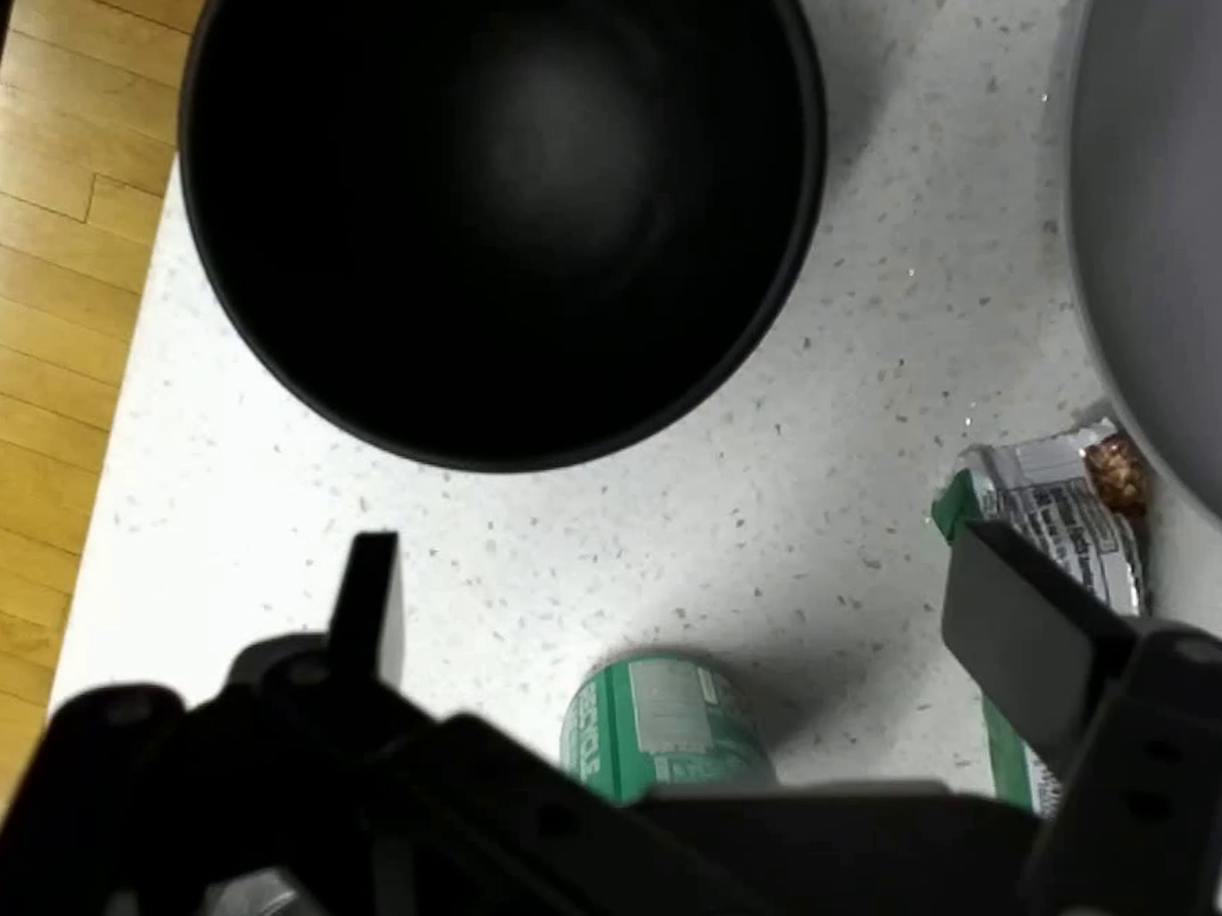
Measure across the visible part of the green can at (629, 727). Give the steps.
Real size ≈ 5.0 cm
Edge pixels: (560, 734), (751, 715)
Size in pixels = √((751 − 560)² + (734 − 715)²) = 192 px
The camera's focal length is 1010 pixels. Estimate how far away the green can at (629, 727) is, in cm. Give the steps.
Depth = focal length × real size / size in pixels = 1010 × 5.0 / 192 = 26.3 cm
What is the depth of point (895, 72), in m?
0.24
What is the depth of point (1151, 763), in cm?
8.7
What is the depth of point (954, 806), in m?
0.09
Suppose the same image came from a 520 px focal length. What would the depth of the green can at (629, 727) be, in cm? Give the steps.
Depth = focal length × real size / size in pixels = 520 × 5.0 / 192 = 13.5 cm
